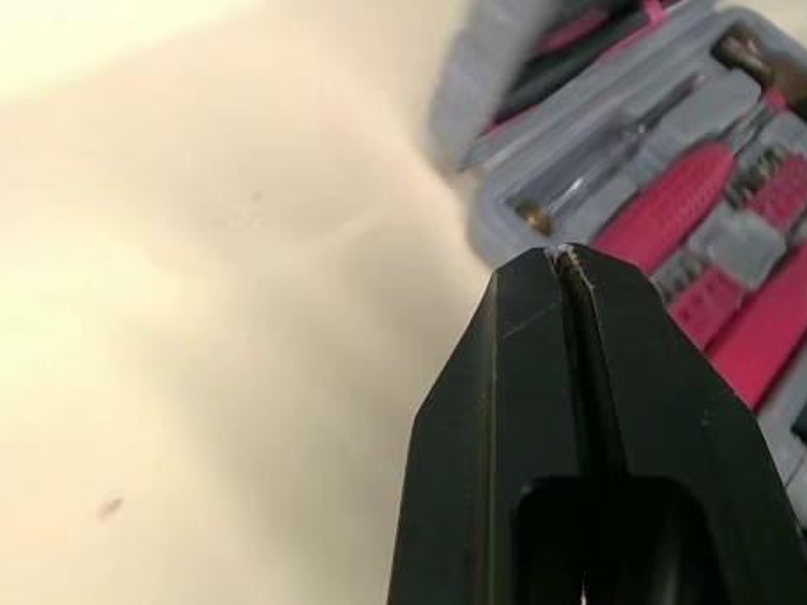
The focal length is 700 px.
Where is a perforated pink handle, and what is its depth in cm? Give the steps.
Location: (682, 195)
Opposite edges: (649, 187), (693, 228)
Apparent size = √((693 - 649)² + (228 - 187)²) = 60 px
Physical size ≈ 2.1 cm
Distance from the camera = focal length × physical size / apparent size = 700 × 2.1 / 60 = 24.5 cm
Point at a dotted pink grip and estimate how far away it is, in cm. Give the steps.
Location: (714, 296)
Opposite edges: (685, 286), (727, 322)
Apparent size = √((727 - 685)² + (322 - 286)²) = 55 px
Physical size ≈ 1.8 cm
Distance from the camera = focal length × physical size / apparent size = 700 × 1.8 / 55 = 22.9 cm
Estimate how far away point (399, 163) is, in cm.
23.9
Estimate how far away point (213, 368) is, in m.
0.183
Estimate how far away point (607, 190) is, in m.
0.252
